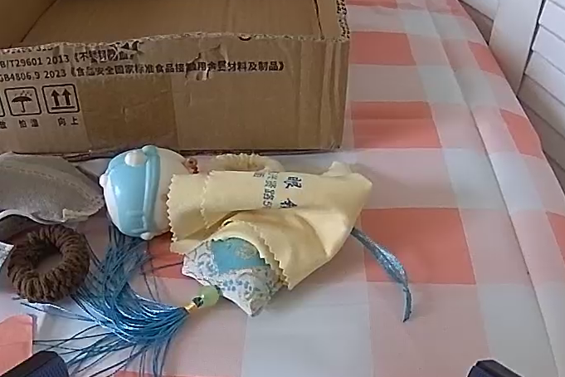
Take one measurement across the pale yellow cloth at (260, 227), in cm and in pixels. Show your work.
Physical span: about 8.8 cm
Opposite edges: (173, 234), (356, 221)
Span in pixels = sqrt((356 - 173)^2 + (234 - 221)^2) = 183 px
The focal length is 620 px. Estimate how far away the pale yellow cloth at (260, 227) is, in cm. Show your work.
Depth = focal length * physical span / span in pixels = 620 * 8.8 / 183 = 29.8 cm
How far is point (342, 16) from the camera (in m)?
0.352
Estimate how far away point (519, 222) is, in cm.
32.9
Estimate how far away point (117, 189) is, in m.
0.297
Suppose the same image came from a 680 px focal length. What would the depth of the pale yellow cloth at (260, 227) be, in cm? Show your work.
Depth = focal length * physical span / span in pixels = 680 * 8.8 / 183 = 32.7 cm
